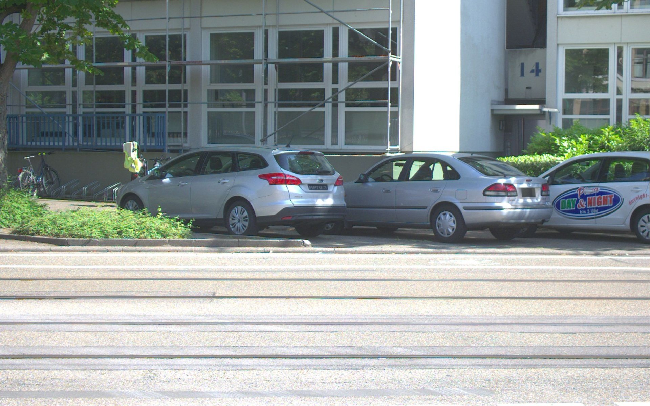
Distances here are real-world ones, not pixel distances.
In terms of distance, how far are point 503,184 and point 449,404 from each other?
10999 mm

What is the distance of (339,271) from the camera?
1383 centimetres

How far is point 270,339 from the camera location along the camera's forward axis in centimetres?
893

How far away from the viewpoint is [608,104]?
1399 inches

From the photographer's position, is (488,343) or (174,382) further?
(488,343)

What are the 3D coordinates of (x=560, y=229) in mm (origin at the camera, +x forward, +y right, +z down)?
(19479, 3995, 508)

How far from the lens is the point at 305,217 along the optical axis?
699 inches

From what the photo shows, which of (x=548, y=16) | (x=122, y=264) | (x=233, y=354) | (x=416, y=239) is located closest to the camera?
(x=233, y=354)

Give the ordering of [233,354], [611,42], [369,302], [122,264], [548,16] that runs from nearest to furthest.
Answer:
[233,354] → [369,302] → [122,264] → [611,42] → [548,16]

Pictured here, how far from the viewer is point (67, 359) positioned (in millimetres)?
8152

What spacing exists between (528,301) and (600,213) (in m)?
8.22

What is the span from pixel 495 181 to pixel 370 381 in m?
10.6

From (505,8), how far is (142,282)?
71.2 feet

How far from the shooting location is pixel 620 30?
3119 centimetres

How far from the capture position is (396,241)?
18.5 m

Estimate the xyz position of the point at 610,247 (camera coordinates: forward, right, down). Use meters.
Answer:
(17.71, 4.40, 0.74)

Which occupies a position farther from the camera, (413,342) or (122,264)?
(122,264)

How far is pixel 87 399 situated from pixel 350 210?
11299 millimetres

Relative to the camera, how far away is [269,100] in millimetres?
27827

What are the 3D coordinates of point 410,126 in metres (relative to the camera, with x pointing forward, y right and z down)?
(26.25, 1.99, -1.64)

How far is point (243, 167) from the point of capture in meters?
18.3

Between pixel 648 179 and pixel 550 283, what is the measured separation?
6715mm

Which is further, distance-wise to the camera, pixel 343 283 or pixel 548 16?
pixel 548 16
